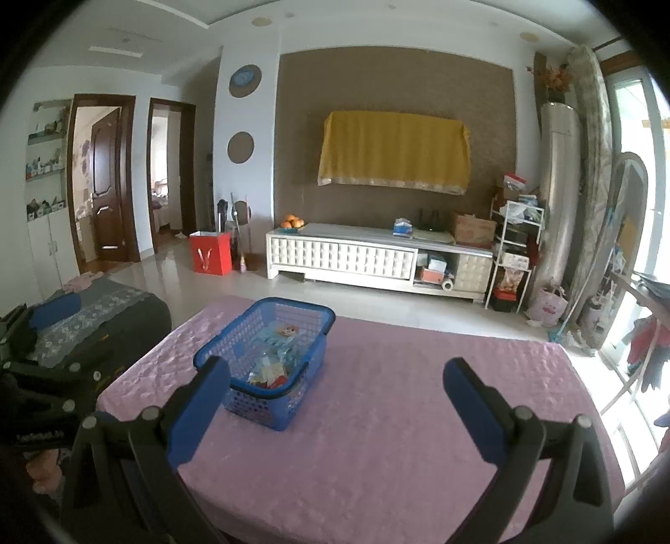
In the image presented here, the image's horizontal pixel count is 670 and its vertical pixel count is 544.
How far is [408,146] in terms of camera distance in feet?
5.28

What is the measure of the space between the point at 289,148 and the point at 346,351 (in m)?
1.87

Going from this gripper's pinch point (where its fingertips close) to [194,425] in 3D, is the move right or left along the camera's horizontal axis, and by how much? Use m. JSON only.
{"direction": "left", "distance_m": 0.052}

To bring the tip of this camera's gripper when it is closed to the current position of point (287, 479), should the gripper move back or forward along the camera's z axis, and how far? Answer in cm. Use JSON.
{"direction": "forward", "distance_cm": 15.6}

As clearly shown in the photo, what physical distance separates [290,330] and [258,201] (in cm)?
186.1

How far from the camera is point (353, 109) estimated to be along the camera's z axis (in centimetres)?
164.7

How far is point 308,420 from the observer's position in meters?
0.39

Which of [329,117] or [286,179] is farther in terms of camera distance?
[286,179]

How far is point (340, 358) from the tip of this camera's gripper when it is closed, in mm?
443

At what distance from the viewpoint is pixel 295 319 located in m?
0.54

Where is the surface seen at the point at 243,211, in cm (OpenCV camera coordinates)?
(-83.1, -64.5, 211.6)

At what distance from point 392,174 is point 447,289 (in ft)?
3.02

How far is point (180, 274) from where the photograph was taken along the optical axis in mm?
2020

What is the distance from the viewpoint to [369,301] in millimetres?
1701

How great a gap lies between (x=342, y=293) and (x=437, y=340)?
1208 millimetres

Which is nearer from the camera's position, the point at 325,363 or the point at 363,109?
the point at 325,363

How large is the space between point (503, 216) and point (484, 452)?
5.899 ft

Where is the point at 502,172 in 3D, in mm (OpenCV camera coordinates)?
(1281, -861, 1539)

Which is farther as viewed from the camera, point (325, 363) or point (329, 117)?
point (329, 117)

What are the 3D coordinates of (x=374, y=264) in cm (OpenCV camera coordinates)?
(26.6, -13.6, 175.7)

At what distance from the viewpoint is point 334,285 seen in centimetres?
190.6

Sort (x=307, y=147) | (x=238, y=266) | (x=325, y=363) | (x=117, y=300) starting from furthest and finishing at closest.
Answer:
1. (x=238, y=266)
2. (x=307, y=147)
3. (x=117, y=300)
4. (x=325, y=363)

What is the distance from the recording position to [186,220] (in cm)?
312.8

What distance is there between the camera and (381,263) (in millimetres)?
1744

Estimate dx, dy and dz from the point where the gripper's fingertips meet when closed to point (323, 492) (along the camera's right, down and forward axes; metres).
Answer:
(-0.018, 0.254, 0.140)

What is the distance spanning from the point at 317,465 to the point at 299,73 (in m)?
2.42

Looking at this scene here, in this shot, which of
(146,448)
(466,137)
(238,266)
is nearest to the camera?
(146,448)
